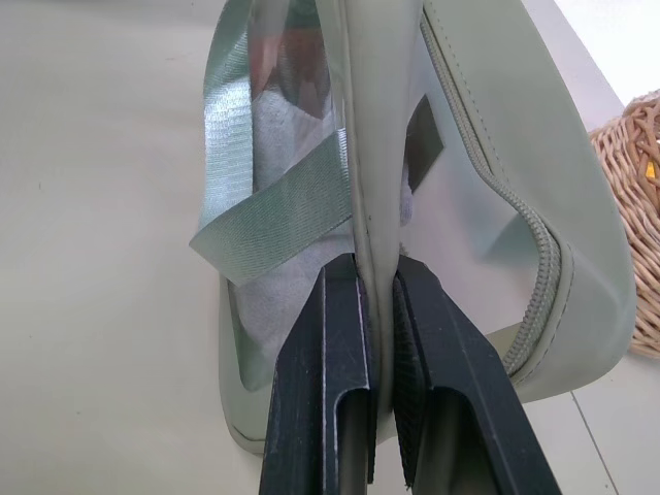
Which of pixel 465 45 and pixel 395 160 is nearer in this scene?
pixel 395 160

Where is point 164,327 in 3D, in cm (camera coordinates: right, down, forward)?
(-7.5, 3.7, 18.9)

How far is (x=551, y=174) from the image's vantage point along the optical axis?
0.363ft

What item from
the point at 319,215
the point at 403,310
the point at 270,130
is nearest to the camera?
the point at 403,310

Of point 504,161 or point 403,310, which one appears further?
point 504,161

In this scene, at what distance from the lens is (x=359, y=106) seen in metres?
0.080

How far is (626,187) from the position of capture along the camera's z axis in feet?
0.916

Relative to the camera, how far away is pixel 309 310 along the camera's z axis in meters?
0.069

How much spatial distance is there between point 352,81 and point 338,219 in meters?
0.028

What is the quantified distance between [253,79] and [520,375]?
0.496ft

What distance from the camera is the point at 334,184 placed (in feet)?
0.287

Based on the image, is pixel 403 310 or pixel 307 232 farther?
pixel 307 232

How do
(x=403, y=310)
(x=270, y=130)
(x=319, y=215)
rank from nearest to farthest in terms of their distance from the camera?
1. (x=403, y=310)
2. (x=319, y=215)
3. (x=270, y=130)

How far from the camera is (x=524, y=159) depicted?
11.1 cm

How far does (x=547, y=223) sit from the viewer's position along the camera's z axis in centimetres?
9.8

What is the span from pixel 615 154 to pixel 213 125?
287mm

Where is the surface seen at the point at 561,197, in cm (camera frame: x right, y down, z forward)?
(6.3, -1.3, 10.8)

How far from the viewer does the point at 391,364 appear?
0.239ft

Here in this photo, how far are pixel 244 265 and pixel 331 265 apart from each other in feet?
0.188

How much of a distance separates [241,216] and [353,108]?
5.2 cm

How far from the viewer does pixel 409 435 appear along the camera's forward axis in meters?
0.067

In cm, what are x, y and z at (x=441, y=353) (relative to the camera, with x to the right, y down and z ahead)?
(1.8, 1.6, 6.2)

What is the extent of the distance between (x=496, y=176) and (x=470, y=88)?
0.027 metres
